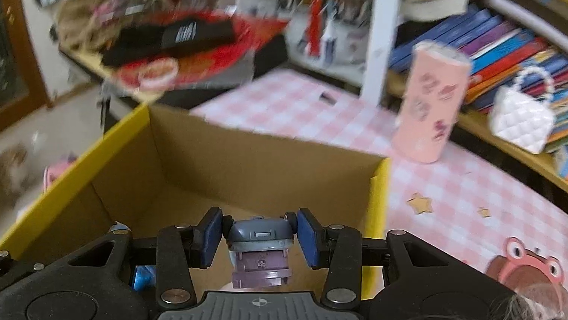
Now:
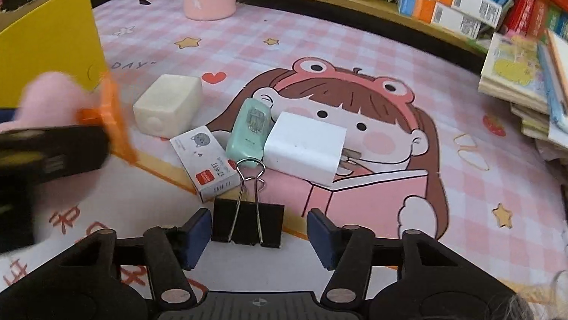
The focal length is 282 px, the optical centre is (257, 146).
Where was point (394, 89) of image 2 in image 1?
[554, 270]
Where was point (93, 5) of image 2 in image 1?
[253, 80]
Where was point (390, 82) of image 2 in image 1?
[553, 263]
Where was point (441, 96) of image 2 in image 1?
out of view
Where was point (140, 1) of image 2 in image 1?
[321, 96]
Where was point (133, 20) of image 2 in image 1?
[333, 135]
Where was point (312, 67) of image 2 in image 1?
[514, 251]
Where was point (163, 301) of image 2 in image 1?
on the gripper
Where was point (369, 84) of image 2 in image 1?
[543, 267]
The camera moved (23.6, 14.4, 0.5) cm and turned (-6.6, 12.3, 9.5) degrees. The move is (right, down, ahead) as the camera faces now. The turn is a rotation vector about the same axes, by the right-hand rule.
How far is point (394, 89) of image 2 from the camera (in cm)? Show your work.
In image 1: (554, 270)
Lens distortion: too large to triangulate
Estimated depth ≈ 28.5 cm
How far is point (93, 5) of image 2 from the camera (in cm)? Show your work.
In image 1: (253, 80)
Lens distortion: too large to triangulate
Estimated depth ≈ 51.3 cm
